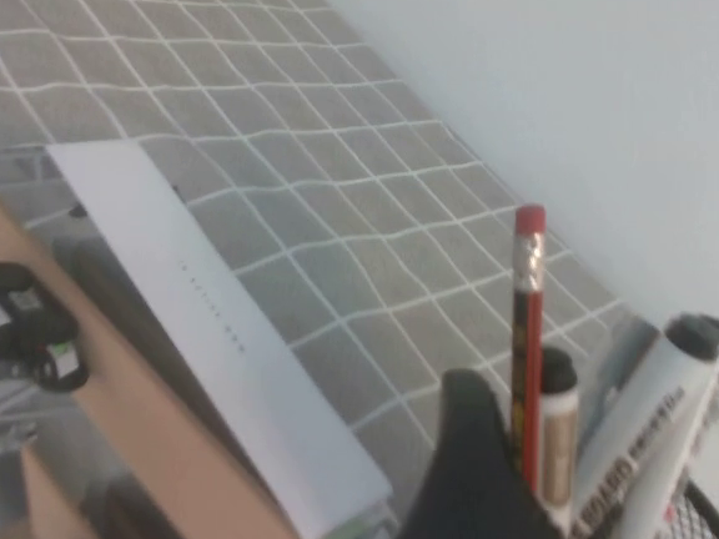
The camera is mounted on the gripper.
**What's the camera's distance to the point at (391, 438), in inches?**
12.6 in.

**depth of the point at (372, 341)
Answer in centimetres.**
36.0 cm.

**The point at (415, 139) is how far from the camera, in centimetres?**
53.4 cm.

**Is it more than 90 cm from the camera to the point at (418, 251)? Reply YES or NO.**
NO.

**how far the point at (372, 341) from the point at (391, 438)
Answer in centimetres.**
5.5 cm.

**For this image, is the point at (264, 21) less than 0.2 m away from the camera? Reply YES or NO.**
NO.

